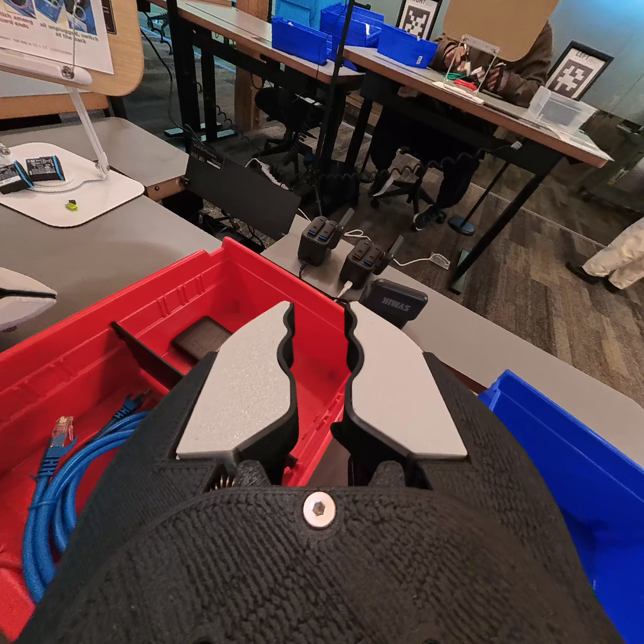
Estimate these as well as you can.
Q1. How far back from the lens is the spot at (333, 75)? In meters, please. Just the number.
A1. 1.23

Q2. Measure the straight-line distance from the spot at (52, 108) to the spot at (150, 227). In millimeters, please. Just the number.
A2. 385

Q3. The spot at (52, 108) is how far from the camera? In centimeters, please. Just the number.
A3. 53

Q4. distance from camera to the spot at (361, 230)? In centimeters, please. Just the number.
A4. 196

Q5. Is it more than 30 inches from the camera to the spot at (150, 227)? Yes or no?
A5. No

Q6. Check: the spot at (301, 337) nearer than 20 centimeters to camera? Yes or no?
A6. No

